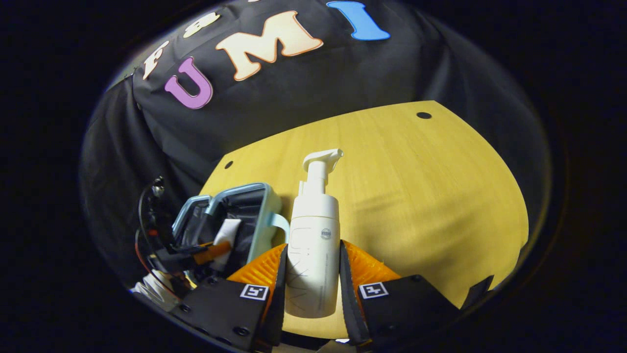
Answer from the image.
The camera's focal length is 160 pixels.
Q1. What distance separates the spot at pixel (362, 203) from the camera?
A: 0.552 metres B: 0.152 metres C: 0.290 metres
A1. C

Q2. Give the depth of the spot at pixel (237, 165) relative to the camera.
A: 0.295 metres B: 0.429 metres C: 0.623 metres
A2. C

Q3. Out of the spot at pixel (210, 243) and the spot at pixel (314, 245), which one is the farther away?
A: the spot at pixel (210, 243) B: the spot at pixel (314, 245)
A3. A

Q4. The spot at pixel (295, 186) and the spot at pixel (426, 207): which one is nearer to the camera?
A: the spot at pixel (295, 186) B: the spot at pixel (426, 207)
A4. B

